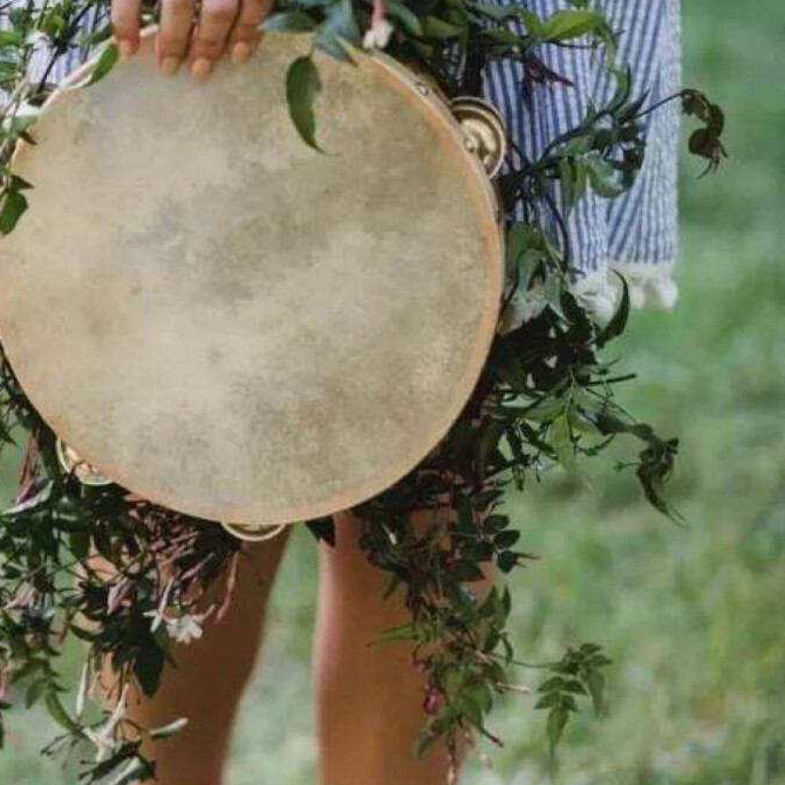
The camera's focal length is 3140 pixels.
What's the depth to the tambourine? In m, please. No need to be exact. Approximately 1.5 m.
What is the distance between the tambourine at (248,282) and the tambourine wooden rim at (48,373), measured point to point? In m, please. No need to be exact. Approximately 0.1 m.
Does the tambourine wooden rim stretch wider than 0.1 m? Yes.
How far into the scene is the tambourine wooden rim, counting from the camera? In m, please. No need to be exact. Approximately 1.6 m.
